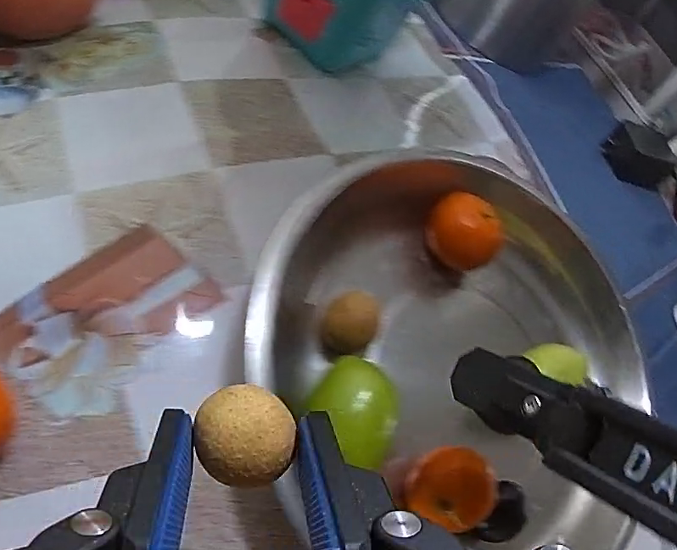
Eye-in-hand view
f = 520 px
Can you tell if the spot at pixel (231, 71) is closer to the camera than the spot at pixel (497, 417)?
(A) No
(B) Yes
A

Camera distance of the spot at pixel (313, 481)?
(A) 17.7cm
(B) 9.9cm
B

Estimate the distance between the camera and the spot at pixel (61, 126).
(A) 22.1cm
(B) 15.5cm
A

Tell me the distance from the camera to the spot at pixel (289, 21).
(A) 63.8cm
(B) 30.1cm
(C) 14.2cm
B

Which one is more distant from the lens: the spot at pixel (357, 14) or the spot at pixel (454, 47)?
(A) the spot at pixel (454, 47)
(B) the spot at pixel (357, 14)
A

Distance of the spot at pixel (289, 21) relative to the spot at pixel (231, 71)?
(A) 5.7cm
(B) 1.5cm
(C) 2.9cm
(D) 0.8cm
A

